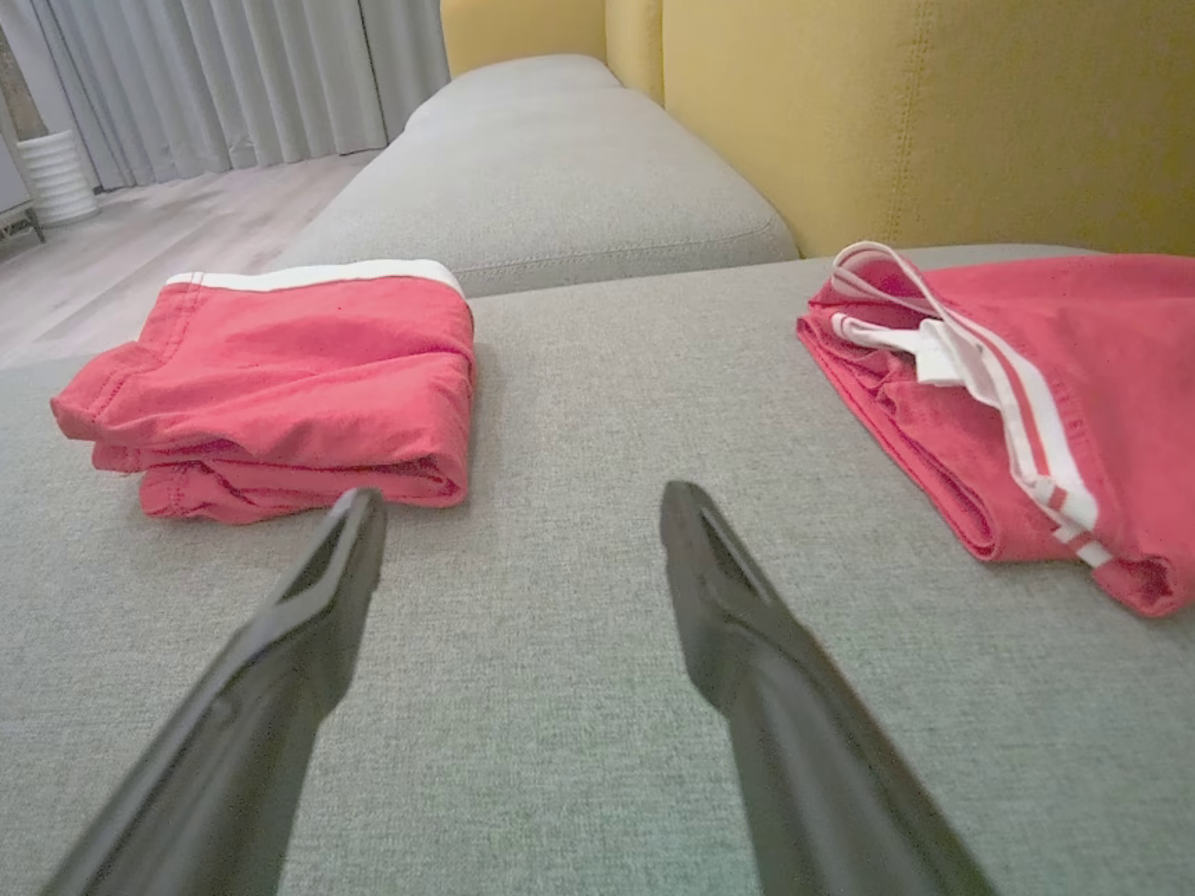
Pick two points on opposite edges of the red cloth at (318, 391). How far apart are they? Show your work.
Physical size ≈ 15.1 cm
Edges: (53, 410), (473, 380)
Apparent size = √((473 - 53)² + (410 - 380)²) = 421 px
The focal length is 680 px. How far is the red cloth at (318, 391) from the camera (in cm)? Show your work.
Depth = focal length · physical size / apparent size = 680 · 15.1 / 421 = 24.4 cm
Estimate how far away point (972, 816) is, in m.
0.15
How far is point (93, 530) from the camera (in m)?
0.28
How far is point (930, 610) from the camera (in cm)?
19.4
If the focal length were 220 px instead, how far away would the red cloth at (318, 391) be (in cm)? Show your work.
Depth = focal length · physical size / apparent size = 220 · 15.1 / 421 = 7.9 cm
